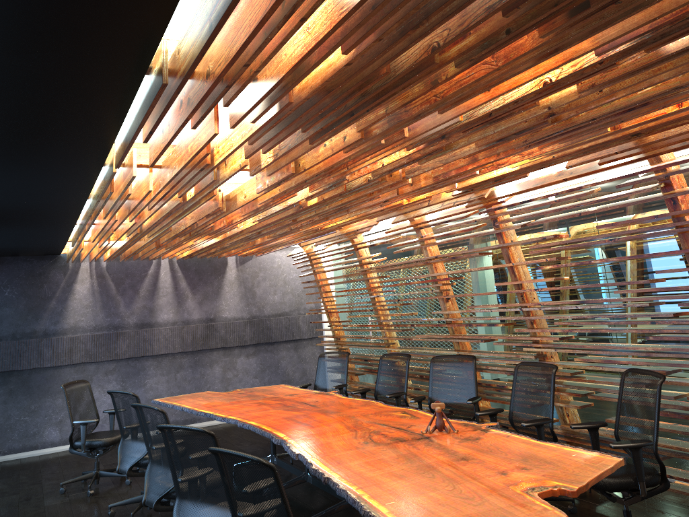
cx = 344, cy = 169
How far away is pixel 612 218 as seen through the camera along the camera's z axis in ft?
20.7

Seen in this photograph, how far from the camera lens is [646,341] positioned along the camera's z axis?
592cm

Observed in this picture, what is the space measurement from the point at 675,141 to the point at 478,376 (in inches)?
165

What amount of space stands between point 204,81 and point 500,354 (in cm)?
491

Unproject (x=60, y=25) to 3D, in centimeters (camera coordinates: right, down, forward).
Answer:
(-110, -56, 229)

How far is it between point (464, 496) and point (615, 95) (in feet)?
7.87

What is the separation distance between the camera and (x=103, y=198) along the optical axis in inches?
200

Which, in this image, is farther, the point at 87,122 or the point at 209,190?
the point at 209,190

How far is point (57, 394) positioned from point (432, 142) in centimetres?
839

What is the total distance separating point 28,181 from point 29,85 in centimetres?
210

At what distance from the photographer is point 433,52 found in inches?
97.7

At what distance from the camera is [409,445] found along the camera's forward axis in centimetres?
449

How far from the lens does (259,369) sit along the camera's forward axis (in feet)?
36.0

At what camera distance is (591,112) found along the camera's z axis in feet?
12.0

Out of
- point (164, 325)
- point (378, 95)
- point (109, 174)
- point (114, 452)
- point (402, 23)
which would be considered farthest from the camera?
point (164, 325)

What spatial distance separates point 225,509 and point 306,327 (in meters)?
7.85

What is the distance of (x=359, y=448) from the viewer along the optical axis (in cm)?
453

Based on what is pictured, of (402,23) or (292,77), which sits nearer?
(402,23)

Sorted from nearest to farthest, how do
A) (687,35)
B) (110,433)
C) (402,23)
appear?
(402,23), (687,35), (110,433)

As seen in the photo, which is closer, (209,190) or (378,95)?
(378,95)

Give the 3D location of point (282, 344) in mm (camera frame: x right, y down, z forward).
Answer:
(-1179, 3339, 11302)

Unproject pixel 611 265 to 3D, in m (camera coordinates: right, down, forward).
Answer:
(2.85, 1.02, 6.30)

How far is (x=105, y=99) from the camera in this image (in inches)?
121
